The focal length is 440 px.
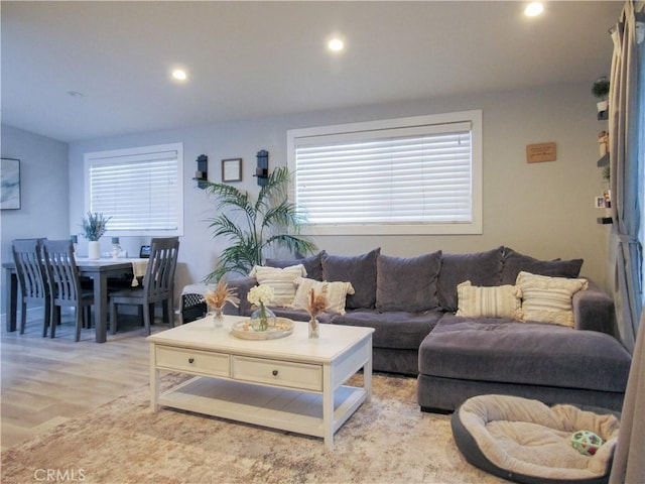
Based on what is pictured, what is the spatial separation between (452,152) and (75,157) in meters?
5.00

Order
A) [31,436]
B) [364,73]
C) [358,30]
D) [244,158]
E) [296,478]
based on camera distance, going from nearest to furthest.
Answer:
[296,478], [31,436], [358,30], [364,73], [244,158]

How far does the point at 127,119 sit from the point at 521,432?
4987 mm

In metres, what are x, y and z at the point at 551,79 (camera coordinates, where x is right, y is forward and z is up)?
(1.89, 3.61, 1.34)

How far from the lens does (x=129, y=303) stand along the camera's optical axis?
4637mm

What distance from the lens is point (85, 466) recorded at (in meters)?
2.06

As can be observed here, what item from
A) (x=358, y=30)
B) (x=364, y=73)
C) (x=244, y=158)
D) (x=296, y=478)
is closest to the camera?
(x=296, y=478)

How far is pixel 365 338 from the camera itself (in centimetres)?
272

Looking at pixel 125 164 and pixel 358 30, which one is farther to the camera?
pixel 125 164

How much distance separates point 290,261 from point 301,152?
122cm

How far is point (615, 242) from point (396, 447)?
6.77ft

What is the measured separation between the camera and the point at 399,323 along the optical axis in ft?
10.6

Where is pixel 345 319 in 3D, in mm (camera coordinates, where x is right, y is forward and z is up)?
(177, 3420, -601)

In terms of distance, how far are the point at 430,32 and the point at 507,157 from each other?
4.47 feet

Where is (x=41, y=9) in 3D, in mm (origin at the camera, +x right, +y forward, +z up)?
(-1993, 3113, 1650)

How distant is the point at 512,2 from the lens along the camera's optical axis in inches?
108

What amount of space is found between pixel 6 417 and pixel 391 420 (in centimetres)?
230

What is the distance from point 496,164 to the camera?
3.90 meters

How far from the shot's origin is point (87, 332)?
15.8ft

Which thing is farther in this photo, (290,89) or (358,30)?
(290,89)

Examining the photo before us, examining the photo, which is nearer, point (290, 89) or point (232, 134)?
point (290, 89)

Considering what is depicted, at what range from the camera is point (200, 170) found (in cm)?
513

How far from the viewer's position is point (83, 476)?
1974mm
